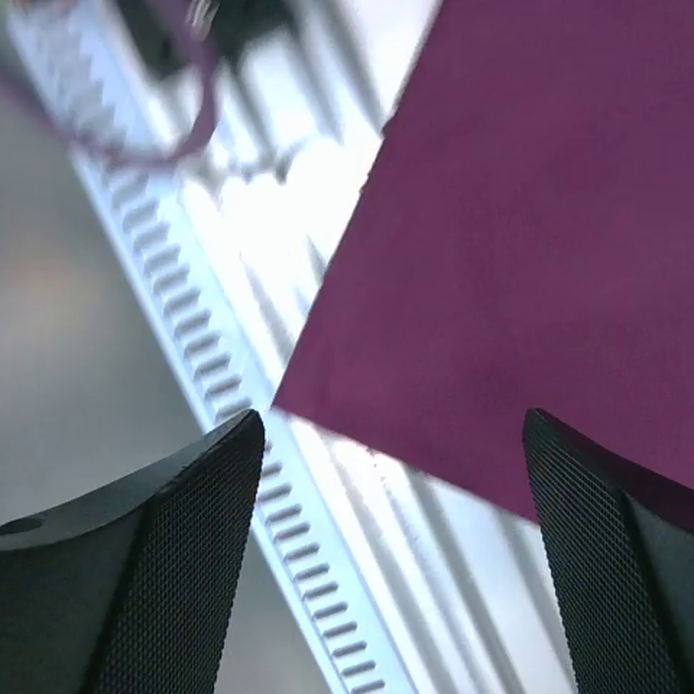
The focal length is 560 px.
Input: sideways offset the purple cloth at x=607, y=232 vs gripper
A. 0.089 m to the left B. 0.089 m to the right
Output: B
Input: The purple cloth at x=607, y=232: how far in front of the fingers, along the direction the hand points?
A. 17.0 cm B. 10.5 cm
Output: B
